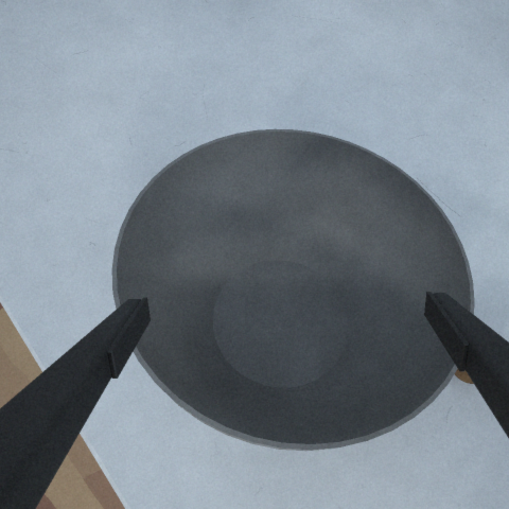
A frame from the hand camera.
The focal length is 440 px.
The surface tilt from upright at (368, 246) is 35°.
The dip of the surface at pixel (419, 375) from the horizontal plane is 68°.
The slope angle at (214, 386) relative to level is 53°.
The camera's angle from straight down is 32°.
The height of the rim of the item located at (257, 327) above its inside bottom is 6.7cm.
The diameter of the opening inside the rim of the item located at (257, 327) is 14.8cm.
